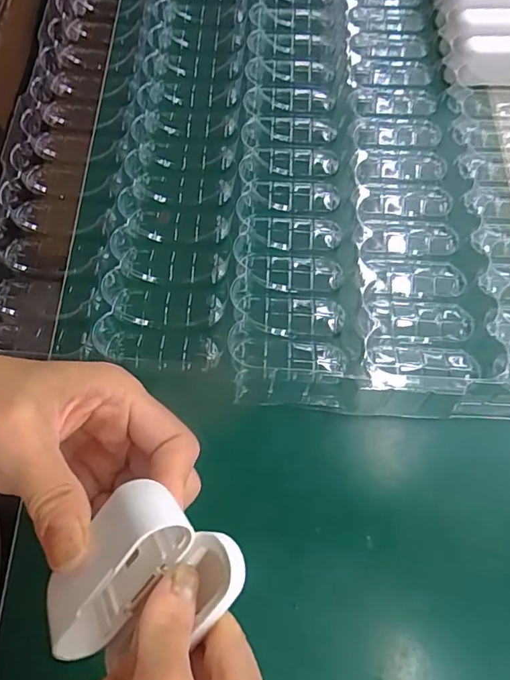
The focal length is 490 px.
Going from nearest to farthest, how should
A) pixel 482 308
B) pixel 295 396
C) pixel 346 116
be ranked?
pixel 295 396 < pixel 482 308 < pixel 346 116

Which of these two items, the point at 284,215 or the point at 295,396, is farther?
the point at 284,215

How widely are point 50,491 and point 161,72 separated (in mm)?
344

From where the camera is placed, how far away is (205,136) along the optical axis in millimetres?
361

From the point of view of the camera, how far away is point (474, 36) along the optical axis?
1.269 feet

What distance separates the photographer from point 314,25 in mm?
422

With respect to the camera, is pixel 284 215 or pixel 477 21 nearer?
pixel 284 215

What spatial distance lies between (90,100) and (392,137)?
22.8 cm

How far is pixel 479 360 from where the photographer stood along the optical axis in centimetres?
30.5

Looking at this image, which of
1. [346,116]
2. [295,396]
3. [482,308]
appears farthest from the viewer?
[346,116]

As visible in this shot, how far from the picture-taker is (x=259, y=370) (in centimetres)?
29.0

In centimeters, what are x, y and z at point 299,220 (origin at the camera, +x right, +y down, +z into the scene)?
(2.7, -8.1, 34.1)

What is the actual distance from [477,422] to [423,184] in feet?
0.553

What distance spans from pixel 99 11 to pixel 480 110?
31.7 centimetres

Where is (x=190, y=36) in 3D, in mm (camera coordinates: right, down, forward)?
(-56, -251, 407)

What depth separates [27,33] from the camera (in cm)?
118.0

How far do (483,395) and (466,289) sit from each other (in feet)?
0.229

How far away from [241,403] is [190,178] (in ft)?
0.559

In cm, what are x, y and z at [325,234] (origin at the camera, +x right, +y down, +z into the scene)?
(4.4, -7.0, 33.5)

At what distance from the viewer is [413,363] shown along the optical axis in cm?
30.3

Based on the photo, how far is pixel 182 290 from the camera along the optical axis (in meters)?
0.312

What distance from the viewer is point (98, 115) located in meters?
0.358
